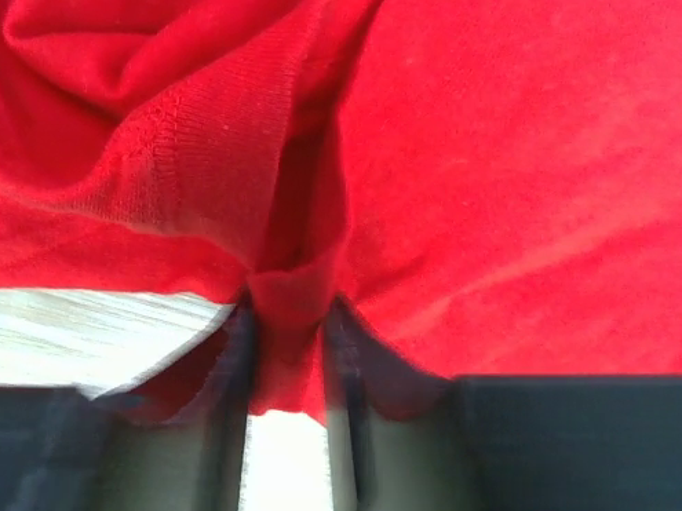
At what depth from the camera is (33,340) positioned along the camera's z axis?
0.148 metres

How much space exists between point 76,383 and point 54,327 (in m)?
0.020

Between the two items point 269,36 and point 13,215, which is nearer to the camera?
point 269,36

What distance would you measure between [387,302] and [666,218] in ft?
0.283

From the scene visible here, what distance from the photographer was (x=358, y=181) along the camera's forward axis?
0.133 m

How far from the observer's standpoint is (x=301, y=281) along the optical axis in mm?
131

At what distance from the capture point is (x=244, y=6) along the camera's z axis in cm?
10.4

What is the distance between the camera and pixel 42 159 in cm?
10.3

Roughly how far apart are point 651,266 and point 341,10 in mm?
126

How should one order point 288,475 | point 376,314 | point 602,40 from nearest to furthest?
1. point 602,40
2. point 376,314
3. point 288,475

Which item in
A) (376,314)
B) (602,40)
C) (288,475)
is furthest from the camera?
(288,475)

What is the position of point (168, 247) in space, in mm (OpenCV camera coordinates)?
(-45, -2, 139)

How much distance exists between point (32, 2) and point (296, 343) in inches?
3.74

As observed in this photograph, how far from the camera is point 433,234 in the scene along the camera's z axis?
0.147 m

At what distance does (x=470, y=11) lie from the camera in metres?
0.115

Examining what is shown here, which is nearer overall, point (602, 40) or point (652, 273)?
point (602, 40)

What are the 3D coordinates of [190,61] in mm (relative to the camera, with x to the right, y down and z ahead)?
(-30, -39, 105)

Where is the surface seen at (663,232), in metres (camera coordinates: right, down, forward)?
(0.096, -0.007, 0.167)

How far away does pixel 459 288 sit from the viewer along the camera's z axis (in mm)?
156

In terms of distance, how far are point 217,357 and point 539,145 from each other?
9.4cm

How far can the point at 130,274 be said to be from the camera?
142 mm
